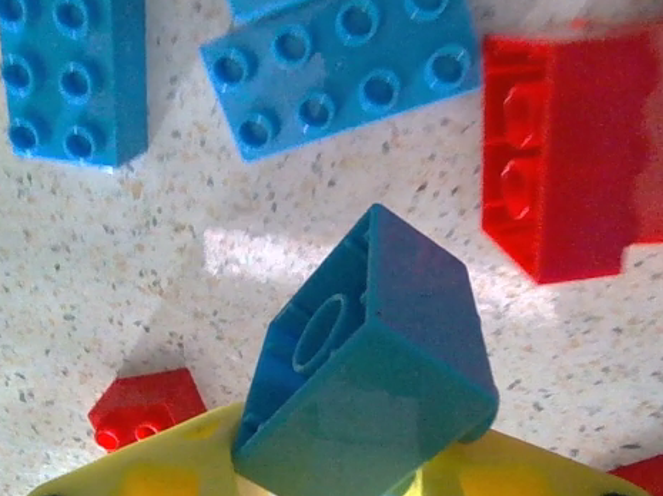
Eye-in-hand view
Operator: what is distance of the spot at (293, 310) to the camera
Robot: 0.096 m.
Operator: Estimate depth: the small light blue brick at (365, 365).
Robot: 0.064 m.
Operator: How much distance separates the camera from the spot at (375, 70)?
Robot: 0.128 m.
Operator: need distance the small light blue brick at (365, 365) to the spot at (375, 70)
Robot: 0.084 m.
